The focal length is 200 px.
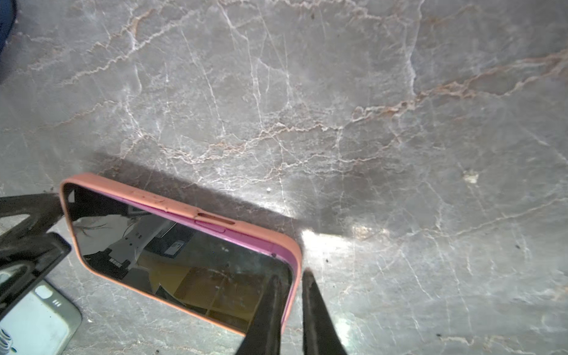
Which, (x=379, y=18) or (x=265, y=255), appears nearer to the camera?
(x=379, y=18)

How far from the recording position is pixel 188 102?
0.362ft

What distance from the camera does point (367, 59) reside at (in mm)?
86

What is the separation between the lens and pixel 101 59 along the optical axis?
0.375 feet

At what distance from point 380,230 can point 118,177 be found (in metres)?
0.16

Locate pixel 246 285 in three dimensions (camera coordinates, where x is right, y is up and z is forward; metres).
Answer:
(-0.022, -0.061, 0.128)

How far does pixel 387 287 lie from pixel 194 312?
125mm

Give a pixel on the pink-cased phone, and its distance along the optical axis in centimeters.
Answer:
[180,253], 13.0 centimeters

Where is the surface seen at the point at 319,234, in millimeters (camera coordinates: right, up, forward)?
(20, -30, 116)

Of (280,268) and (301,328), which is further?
(301,328)

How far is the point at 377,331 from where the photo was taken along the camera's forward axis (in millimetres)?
127

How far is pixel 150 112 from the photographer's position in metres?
0.12

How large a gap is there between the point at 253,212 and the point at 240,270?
0.110 ft

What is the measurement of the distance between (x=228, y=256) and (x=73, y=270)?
0.15m

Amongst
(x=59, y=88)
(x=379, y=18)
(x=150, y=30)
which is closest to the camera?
(x=379, y=18)

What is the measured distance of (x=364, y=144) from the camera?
0.10 metres

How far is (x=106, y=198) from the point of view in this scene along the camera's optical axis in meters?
0.13

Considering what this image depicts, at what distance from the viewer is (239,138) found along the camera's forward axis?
0.11 metres
